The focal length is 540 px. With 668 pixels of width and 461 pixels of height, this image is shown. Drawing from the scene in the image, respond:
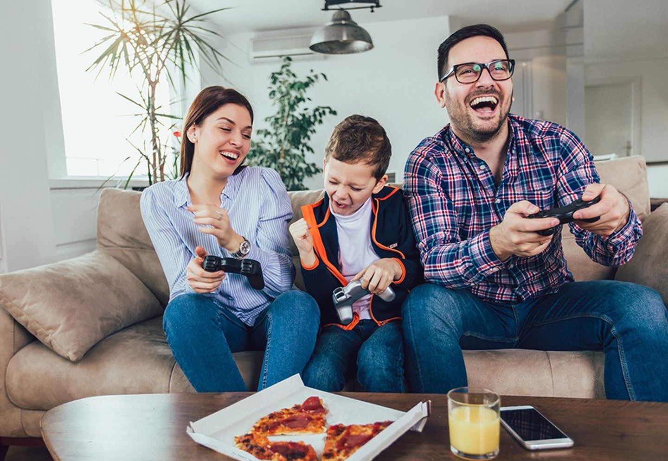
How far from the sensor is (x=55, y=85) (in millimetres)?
2793

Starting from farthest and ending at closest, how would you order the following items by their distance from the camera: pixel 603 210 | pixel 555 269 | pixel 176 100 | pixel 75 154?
pixel 176 100, pixel 75 154, pixel 555 269, pixel 603 210

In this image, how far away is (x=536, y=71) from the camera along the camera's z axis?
5.88 m

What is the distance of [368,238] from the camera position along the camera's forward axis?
157cm

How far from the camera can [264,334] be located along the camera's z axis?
1.52 meters

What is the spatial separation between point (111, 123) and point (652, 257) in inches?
120

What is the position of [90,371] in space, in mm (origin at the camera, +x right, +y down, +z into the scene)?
(-689, 400, 1523)

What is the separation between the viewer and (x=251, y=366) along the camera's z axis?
58.0 inches

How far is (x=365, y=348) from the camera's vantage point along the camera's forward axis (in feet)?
4.38

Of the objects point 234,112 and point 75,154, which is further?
point 75,154

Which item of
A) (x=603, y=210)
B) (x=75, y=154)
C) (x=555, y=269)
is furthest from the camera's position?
(x=75, y=154)

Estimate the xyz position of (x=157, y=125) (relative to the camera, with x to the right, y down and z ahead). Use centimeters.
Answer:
(-127, -75, 388)

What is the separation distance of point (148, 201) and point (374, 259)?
708mm

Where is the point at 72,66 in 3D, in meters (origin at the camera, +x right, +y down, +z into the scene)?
(-1.45, -0.91, 2.99)

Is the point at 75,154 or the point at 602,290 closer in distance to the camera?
the point at 602,290

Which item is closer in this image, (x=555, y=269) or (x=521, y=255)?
(x=521, y=255)

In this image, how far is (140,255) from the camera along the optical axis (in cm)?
201

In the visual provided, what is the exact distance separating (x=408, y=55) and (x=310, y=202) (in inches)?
143

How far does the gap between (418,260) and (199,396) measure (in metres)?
0.76

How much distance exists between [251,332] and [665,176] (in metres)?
4.21

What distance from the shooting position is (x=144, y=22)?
8.82ft

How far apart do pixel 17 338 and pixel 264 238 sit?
79cm

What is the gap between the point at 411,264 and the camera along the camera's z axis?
1499 mm
